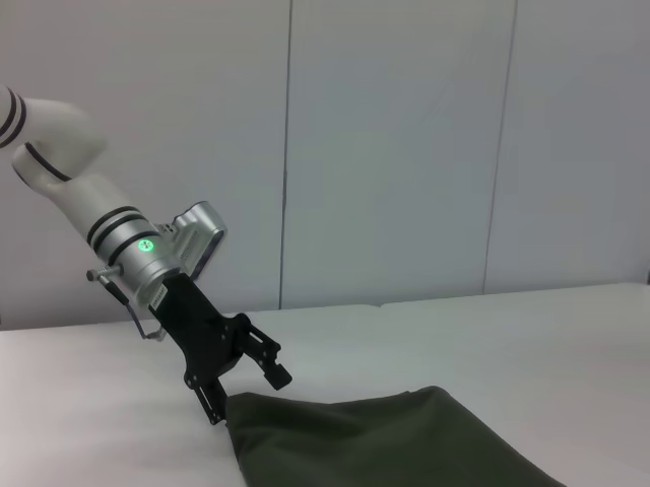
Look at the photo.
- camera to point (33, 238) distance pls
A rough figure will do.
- About 844 mm.
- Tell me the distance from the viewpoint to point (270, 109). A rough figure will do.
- About 910 mm.
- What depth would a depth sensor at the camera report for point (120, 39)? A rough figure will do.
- About 819 mm.
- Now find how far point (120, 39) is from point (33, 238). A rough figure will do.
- About 294 mm.
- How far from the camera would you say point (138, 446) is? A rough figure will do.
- About 555 mm.
